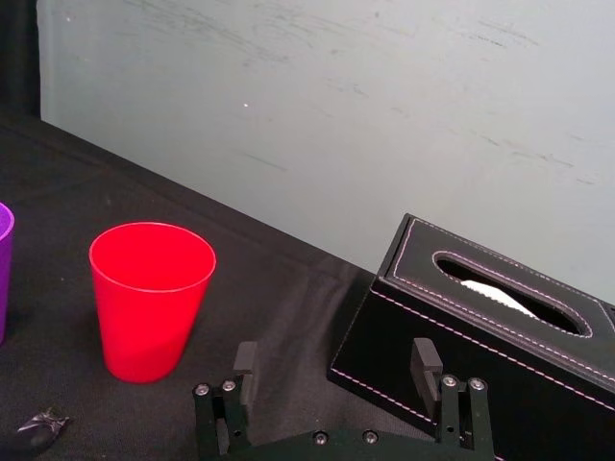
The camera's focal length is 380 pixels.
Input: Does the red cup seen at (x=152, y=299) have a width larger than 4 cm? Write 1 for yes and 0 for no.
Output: 1
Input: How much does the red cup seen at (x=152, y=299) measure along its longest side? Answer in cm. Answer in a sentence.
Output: Judging from the image, the red cup seen at (x=152, y=299) is about 9 cm long.
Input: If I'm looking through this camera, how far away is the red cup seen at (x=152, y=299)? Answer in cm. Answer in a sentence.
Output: From the viewpoint of this photo, the red cup seen at (x=152, y=299) is 18 cm away.
